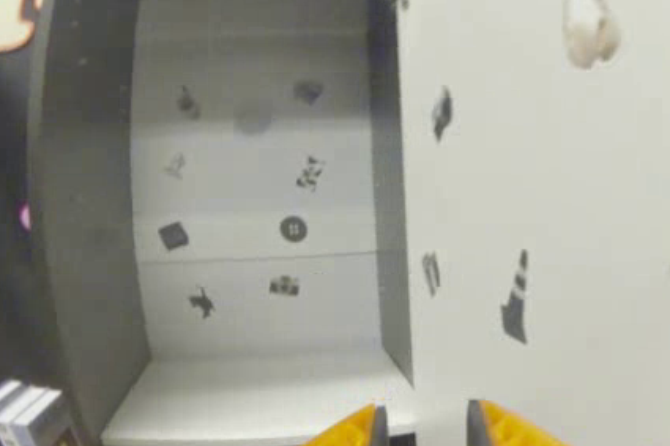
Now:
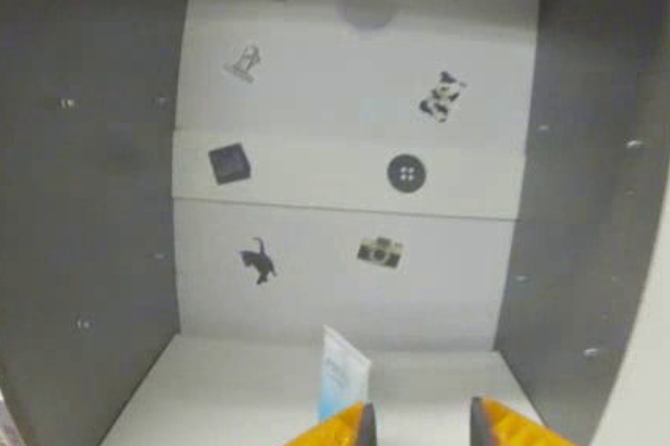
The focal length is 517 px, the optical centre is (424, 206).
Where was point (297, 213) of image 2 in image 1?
[224, 265]
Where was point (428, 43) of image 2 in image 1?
[296, 137]
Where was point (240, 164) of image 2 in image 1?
[180, 236]
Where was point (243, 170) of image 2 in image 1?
[183, 240]
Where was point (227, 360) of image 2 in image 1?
[189, 371]
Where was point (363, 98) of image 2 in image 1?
[257, 181]
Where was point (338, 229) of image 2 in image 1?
[253, 273]
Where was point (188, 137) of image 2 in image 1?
[142, 221]
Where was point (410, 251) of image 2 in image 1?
[305, 283]
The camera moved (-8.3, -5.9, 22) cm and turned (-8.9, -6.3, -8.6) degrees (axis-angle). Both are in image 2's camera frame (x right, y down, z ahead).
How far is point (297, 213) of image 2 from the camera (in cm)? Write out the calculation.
In image 1: (224, 265)
Lens distortion: too large to triangulate
Estimated depth ≈ 50.4 cm
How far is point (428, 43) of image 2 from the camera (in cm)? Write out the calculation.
In image 1: (296, 137)
Lens distortion: too large to triangulate
Estimated depth ≈ 49.8 cm
